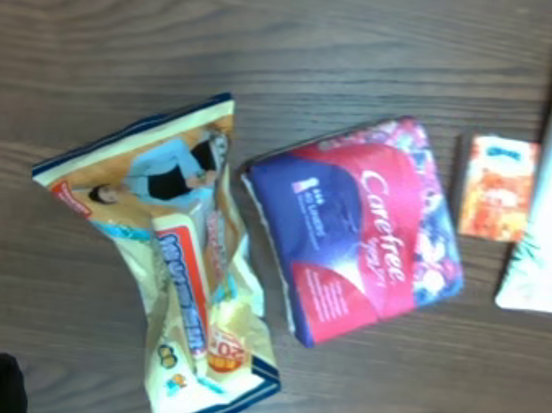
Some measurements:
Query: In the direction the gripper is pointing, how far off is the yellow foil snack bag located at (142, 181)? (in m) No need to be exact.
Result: About 0.22 metres.
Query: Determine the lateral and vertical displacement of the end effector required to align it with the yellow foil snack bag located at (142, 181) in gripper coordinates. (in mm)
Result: Aligning the claw with the yellow foil snack bag located at (142, 181) in the gripper's own frame takes 92 millimetres to the left and 59 millimetres down.
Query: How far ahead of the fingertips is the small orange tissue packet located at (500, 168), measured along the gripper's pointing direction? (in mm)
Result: That'd be 286 millimetres.
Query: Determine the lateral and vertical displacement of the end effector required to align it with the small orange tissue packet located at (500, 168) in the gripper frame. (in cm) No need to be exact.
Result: The gripper should go 15 centimetres to the right and 8 centimetres down.
